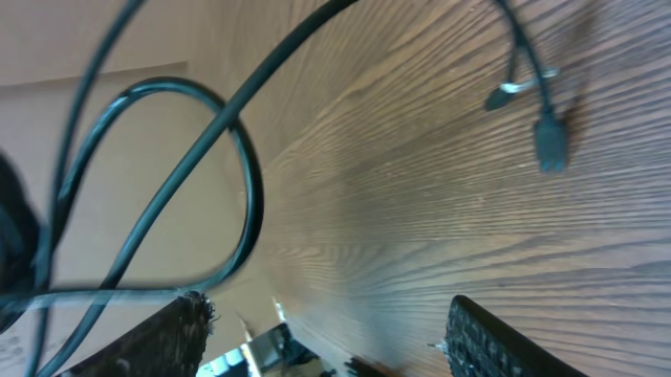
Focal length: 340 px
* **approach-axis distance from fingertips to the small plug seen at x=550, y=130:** 113mm
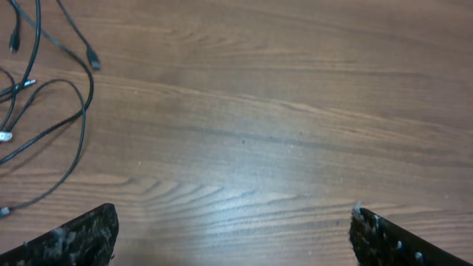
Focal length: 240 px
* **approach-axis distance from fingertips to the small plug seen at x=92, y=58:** 340mm
